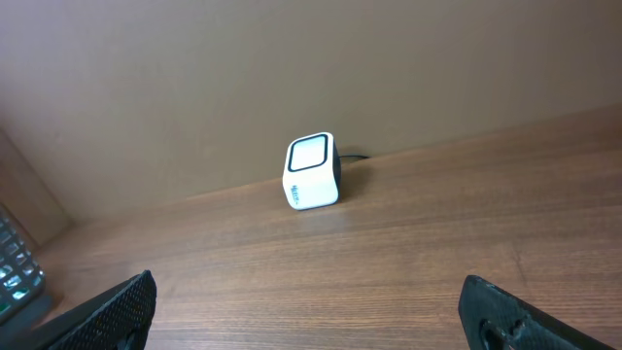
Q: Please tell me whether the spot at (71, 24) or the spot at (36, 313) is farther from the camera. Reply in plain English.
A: The spot at (71, 24), by depth.
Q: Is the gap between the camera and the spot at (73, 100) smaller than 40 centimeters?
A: No
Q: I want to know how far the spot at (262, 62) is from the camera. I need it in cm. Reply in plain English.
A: It's 59.4 centimeters away.
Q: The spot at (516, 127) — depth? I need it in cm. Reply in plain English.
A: It's about 54.1 centimeters away.
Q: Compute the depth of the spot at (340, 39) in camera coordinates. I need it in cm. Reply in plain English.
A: Close to 54.1 centimeters.
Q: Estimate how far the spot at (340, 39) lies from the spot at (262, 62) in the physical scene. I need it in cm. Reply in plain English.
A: About 15.2 centimeters, straight-line.
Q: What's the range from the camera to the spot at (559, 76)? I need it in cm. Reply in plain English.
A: About 49.1 centimeters from the camera.
